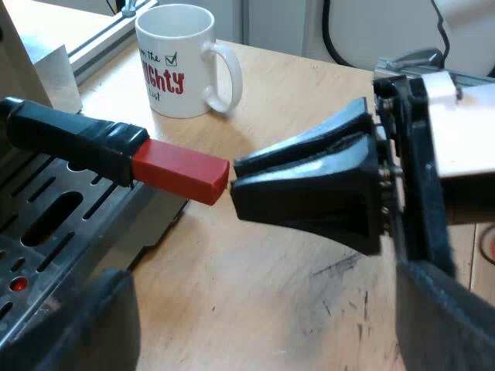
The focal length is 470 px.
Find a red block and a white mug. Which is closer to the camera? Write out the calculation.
Red block: pixel (179, 170), depth ≈ 23.1 cm
White mug: pixel (175, 58), depth ≈ 47.0 cm
Depths: 23.1 < 47.0
Closer: red block
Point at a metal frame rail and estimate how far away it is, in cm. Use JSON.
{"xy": [101, 38], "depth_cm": 59.4}
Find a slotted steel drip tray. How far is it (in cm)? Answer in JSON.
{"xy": [46, 224], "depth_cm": 33.9}
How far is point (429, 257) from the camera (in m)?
0.161
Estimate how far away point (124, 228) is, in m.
0.338
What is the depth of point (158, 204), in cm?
37.0
